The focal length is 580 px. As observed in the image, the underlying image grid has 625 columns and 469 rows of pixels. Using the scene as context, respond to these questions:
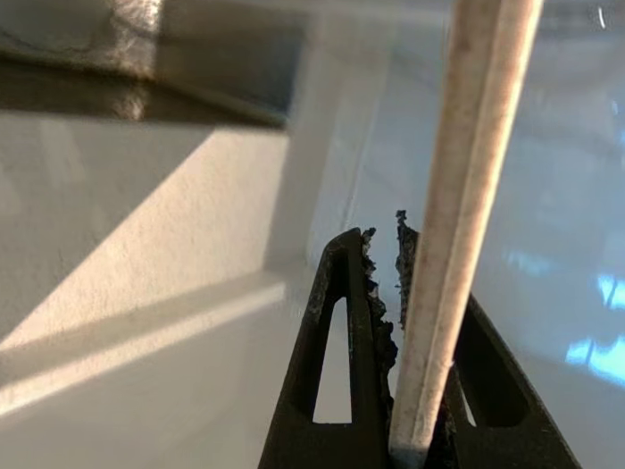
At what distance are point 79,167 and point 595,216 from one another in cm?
56.8

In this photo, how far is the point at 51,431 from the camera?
35.0 centimetres

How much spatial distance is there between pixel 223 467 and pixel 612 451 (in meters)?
0.370

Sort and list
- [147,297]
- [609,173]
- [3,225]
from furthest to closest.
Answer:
[609,173]
[147,297]
[3,225]

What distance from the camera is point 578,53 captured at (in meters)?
0.665

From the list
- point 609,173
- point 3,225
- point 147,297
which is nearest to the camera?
point 3,225

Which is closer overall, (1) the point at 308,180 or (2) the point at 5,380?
(2) the point at 5,380

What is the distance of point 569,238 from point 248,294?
15.45 inches

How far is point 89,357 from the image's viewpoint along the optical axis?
1.414 feet

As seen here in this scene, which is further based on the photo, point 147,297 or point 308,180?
point 308,180

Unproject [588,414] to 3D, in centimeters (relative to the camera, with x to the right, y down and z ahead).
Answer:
(28.4, 18.5, 56.8)

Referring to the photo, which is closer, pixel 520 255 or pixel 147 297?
pixel 147 297

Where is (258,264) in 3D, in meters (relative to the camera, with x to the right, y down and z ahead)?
(-0.062, 0.037, 0.676)

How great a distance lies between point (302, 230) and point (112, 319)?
0.326 meters

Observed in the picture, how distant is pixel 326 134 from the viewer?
728mm

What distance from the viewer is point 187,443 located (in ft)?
1.213

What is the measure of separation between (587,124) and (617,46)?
89 mm

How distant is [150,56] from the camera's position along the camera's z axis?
2.277 feet

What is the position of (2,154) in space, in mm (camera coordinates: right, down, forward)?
(-189, -49, 360)

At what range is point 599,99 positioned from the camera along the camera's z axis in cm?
66.2

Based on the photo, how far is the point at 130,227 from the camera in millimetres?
473

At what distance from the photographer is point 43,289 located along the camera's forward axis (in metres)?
0.417

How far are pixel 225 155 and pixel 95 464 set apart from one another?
31.0cm
